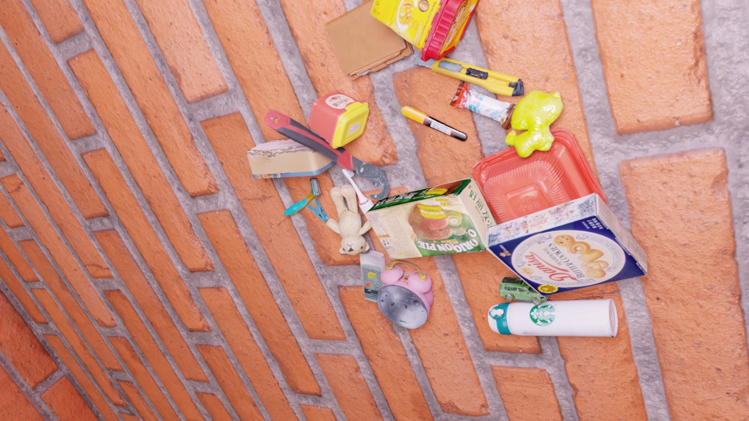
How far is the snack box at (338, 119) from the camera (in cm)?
96.6
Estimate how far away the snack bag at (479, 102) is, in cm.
85.9
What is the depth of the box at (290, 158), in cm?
106.0
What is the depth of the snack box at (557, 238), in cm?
84.6
